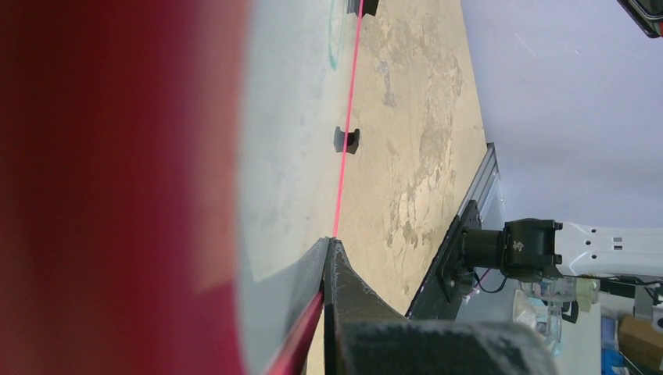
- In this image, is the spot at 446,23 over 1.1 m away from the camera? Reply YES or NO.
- NO
